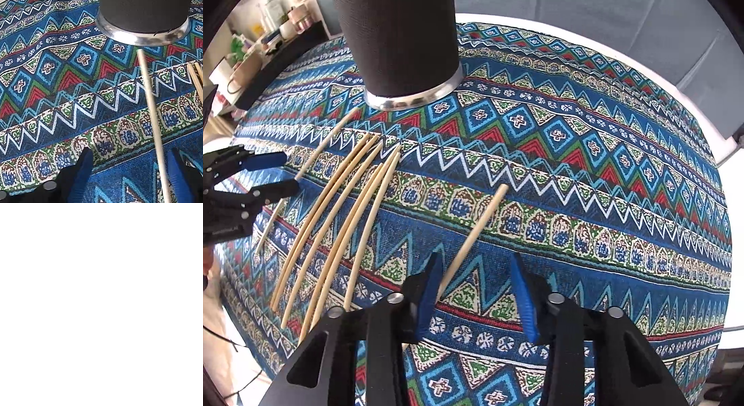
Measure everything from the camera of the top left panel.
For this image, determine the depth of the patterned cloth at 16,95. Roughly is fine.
17 centimetres
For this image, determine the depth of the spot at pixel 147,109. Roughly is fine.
14 centimetres
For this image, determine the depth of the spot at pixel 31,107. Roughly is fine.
15 centimetres
